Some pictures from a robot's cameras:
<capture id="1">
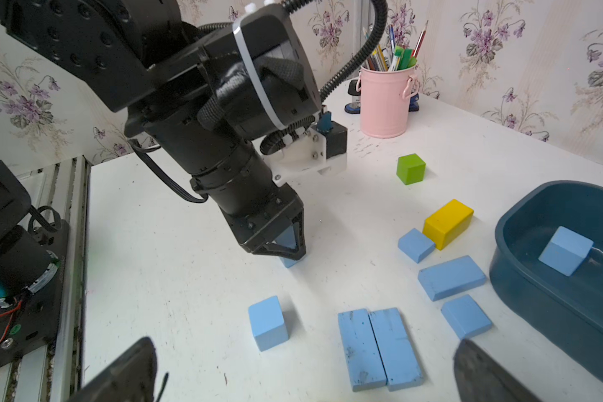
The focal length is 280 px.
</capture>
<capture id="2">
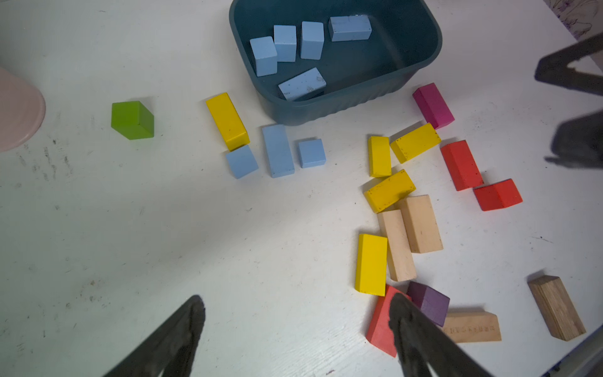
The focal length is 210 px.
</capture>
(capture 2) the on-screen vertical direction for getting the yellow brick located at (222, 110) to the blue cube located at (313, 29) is up
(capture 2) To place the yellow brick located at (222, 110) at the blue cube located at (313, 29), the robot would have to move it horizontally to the right in the image.
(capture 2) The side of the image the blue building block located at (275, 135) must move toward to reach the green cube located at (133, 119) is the left.
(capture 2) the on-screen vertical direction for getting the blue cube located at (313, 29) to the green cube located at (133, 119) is down
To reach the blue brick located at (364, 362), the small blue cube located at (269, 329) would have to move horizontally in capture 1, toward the right.
